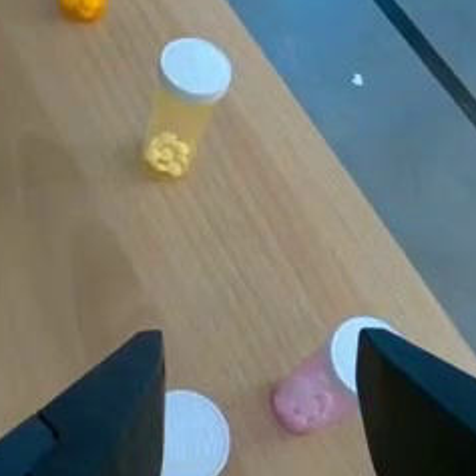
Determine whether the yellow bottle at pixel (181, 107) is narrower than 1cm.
Nope.
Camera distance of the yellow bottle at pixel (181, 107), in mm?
239mm.
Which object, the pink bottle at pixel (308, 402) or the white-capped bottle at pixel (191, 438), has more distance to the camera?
The pink bottle.
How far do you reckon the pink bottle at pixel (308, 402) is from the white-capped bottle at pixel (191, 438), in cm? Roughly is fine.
8cm.
